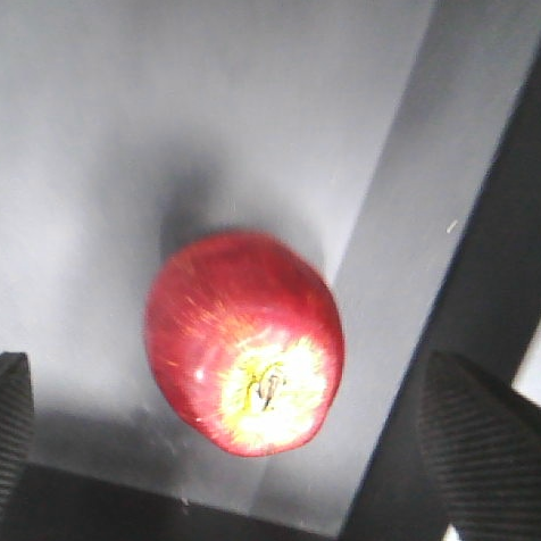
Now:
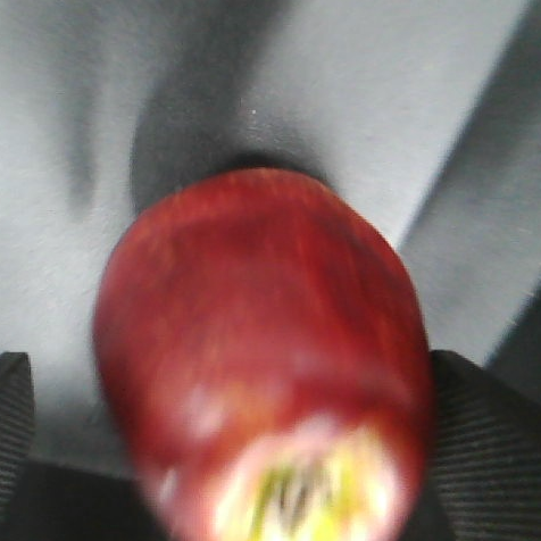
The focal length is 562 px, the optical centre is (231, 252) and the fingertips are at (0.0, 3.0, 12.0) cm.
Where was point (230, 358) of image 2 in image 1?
[228, 309]
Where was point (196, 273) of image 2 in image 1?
[207, 273]
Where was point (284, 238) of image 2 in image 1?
[254, 254]
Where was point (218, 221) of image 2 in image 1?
[217, 251]
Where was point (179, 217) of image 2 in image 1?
[194, 253]
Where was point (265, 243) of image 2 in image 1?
[244, 257]
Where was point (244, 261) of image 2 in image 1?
[233, 265]
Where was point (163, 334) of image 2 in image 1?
[189, 304]
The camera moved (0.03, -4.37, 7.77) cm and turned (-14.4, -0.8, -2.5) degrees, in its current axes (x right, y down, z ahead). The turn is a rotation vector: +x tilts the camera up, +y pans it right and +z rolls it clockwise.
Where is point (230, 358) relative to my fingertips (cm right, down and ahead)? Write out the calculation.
In image 1: (228, 309)
Lens distortion: small
With the camera's turn undone = (228, 309) rotated by (14.4, 0.8, 2.5) degrees = (237, 167)
Shift in y = 167 - 358 = -191 px
Pixels from centre = 167 - 252 = -85 px
Depth = (focal length * move down - pixels from centre * move ahead) / shift = (562 * (-4.37) - (-85) * 7.77) / (-191) = (-2455.94 - (-660.45)) / (-191) = -1795.49 / (-191) = 9.4 cm
Right of the camera = (x - centre x) * depth / focal length = (230 - 231) * 9.4 / 562 = 0.0 cm
Down from the camera = (y - centre y) * depth / focal length = (358 - 252) * 9.4 / 562 = 1.8 cm
Offset = (right, down, depth) - fingertips = (0.0, 1.8, 9.4) - (0.0, 3.0, 12.0) = (0.0, -1.2, -2.6) cm
Between the fingers? no
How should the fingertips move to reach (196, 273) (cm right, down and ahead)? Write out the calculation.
In image 1: (207, 273)
Lens distortion: small
With the camera's turn undone = (207, 273) rotated by (14.4, 0.8, 2.5) degrees = (217, 129)
Shift in y = 129 - 273 = -144 px
Pixels from centre = 129 - 252 = -123 px
Depth = (focal length * move down - pixels from centre * move ahead) / shift = (562 * (-4.37) - (-123) * 7.77) / (-144) = (-2455.94 - (-955.71)) / (-144) = -1500.23 / (-144) = 10.4 cm
Right of the camera = (x - centre x) * depth / focal length = (196 - 231) * 10.4 / 562 = -0.6 cm
Down from the camera = (y - centre y) * depth / focal length = (273 - 252) * 10.4 / 562 = 0.4 cm
Offset = (right, down, depth) - fingertips = (-0.6, 0.4, 10.4) - (0.0, 3.0, 12.0) = (-0.6, -2.6, -1.6) cm
Between the fingers? no
